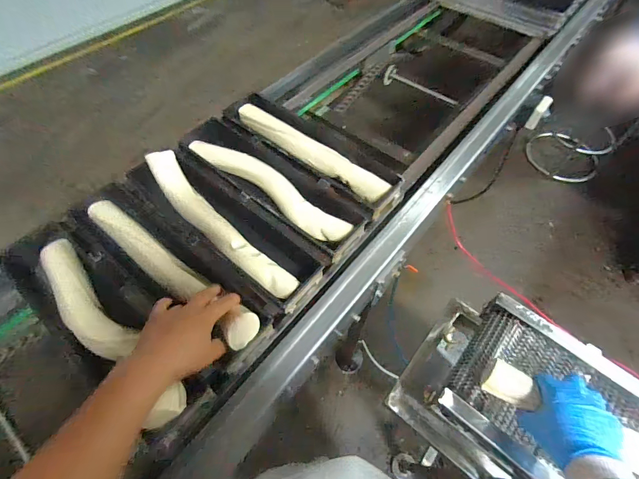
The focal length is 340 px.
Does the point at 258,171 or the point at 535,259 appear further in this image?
the point at 535,259

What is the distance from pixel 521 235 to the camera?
5.266ft

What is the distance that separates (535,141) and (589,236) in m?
0.570

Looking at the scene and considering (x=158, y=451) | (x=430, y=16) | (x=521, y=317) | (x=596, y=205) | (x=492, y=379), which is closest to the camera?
(x=158, y=451)

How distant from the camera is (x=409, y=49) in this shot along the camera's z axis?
3.606ft

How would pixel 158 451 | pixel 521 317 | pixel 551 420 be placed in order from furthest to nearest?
pixel 521 317 → pixel 551 420 → pixel 158 451

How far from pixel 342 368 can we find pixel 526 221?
3.795 feet

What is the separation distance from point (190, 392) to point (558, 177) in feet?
6.504

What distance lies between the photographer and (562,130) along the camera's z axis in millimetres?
1925

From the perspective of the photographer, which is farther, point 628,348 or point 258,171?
point 628,348

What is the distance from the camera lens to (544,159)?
5.812 ft

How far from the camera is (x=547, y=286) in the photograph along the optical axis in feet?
5.111

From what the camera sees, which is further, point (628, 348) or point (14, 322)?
point (628, 348)

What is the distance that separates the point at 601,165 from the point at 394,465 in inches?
65.91

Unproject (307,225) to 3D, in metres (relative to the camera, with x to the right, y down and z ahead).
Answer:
(-0.020, -0.023, 0.569)

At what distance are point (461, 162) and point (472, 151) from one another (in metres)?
0.042

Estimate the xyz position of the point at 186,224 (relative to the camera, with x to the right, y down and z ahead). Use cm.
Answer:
(-22.8, -2.6, 57.8)

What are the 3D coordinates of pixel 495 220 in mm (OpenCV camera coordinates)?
(874, -94, 1677)

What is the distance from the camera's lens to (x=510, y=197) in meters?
1.694

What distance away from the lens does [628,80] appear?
1.582 m

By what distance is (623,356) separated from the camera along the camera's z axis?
1412 millimetres

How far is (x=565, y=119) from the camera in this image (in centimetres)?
191.6

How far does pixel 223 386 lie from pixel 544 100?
3.395ft
